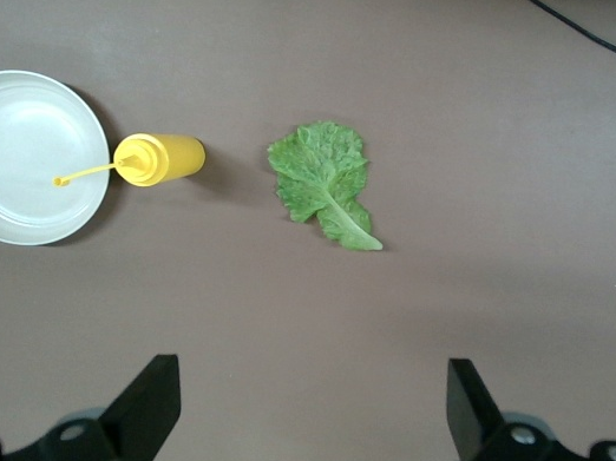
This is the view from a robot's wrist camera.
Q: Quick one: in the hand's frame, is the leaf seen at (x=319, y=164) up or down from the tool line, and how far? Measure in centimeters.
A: 6.0 centimeters up
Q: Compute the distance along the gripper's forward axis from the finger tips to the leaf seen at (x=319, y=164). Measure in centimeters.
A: approx. 38.3 centimeters
